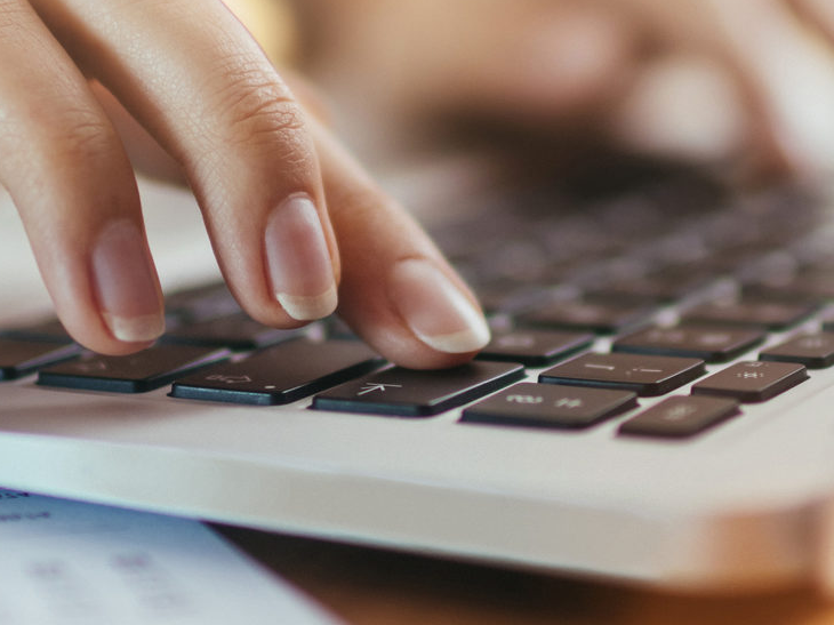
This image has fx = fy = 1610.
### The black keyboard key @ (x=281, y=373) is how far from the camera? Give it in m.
0.173 m.

